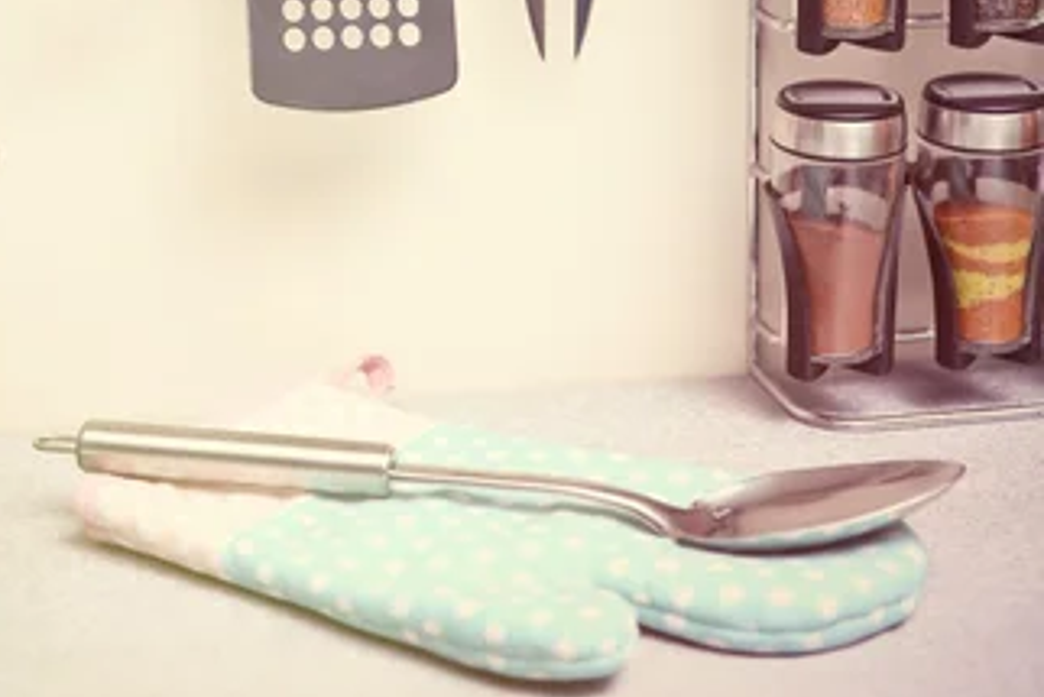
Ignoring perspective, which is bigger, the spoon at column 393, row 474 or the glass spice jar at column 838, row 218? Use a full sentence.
When the spoon at column 393, row 474 is compared to the glass spice jar at column 838, row 218, the one with the greater longest dimension is the spoon.
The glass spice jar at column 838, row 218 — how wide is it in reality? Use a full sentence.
The glass spice jar at column 838, row 218 has a width of 0.05 m.
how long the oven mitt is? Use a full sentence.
A ruler laid along the oven mitt would read about 0.27 m.
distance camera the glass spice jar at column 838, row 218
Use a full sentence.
The camera sees the glass spice jar at column 838, row 218 at a depth of 1.43 m.
